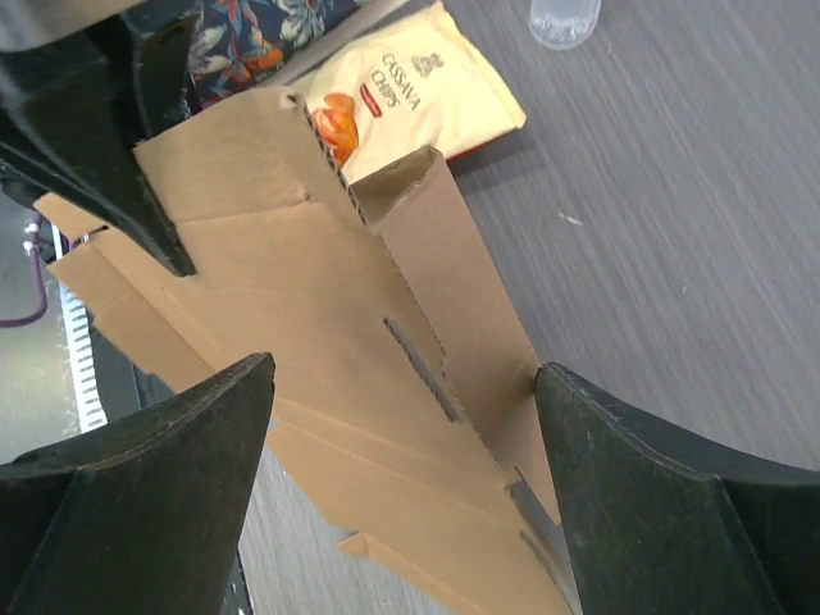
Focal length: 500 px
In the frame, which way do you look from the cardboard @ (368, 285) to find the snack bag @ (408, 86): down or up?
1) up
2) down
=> 1
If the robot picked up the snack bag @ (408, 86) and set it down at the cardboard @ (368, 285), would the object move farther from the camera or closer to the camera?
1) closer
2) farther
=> 1
